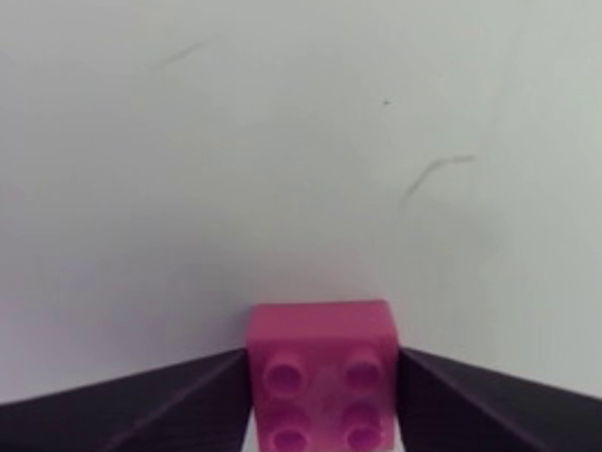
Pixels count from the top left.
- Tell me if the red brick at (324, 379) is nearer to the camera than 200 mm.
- Yes.
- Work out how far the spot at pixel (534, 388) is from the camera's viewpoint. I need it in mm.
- Roughly 66 mm from the viewpoint.
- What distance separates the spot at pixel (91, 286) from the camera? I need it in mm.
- That's 122 mm.
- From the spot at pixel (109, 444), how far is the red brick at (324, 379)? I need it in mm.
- They're about 60 mm apart.
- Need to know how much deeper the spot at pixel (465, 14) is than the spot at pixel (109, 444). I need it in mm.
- Roughly 58 mm farther from the camera.
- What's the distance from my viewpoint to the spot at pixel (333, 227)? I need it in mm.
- Somewhere near 115 mm.
